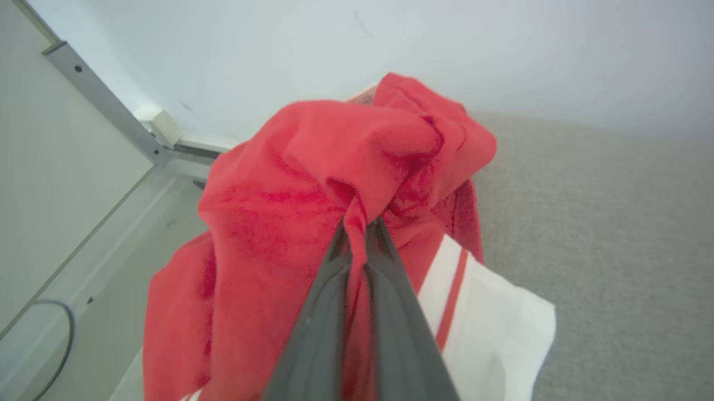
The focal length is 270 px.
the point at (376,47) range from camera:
0.37 meters.
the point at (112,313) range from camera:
0.53 meters.
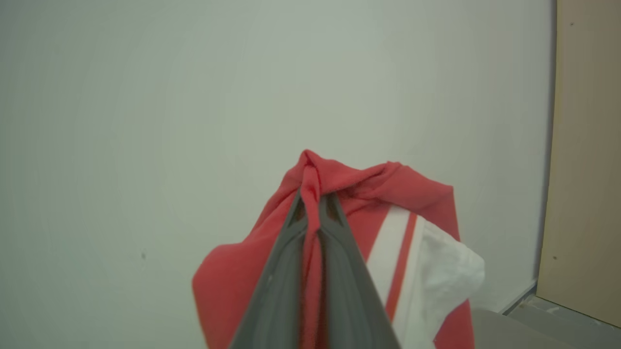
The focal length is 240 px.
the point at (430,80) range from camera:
0.54 meters.
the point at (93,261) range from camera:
0.31 meters.
